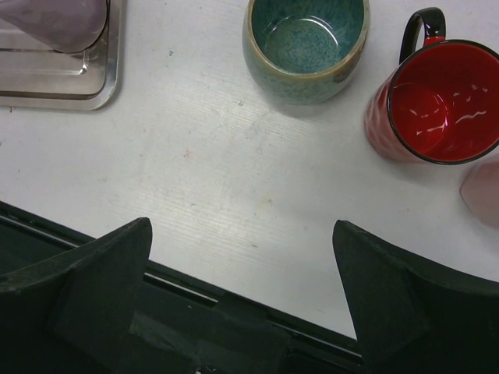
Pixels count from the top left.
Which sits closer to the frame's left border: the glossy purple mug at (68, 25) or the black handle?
the glossy purple mug
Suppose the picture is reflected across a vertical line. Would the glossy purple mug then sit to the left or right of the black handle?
right
